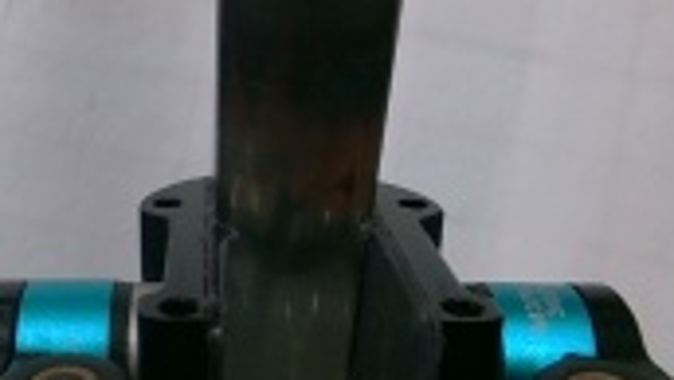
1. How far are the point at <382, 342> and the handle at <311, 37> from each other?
~3.2 cm
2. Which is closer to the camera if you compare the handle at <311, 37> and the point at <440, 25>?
the handle at <311, 37>
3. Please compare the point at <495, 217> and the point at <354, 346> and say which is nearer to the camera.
the point at <354, 346>
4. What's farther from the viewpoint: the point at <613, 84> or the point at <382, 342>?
the point at <613, 84>
